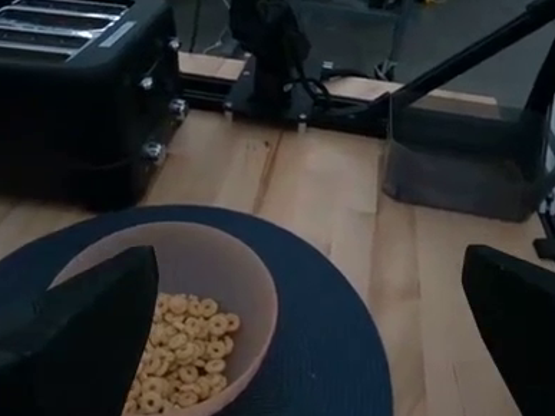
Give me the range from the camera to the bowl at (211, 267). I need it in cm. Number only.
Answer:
42.1
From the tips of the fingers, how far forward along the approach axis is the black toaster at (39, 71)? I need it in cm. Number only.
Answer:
33.4
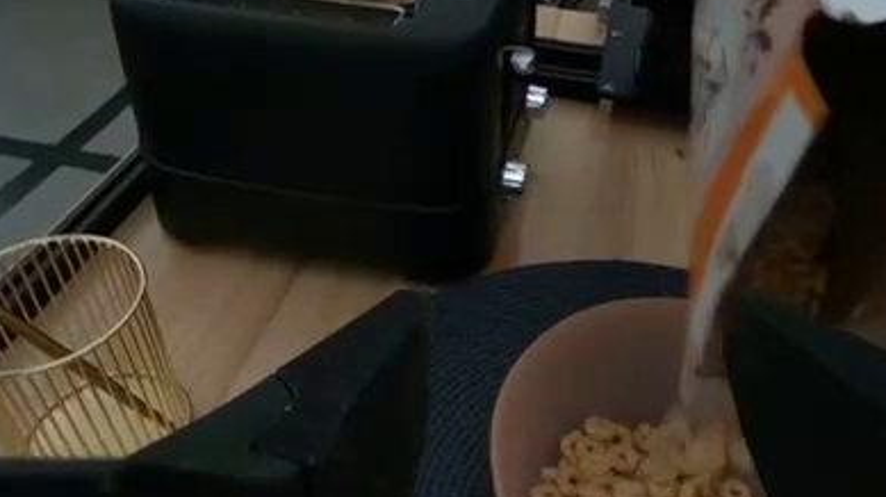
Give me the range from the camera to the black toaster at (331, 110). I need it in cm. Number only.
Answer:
40.4
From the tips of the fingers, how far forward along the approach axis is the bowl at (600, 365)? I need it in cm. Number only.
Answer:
22.6
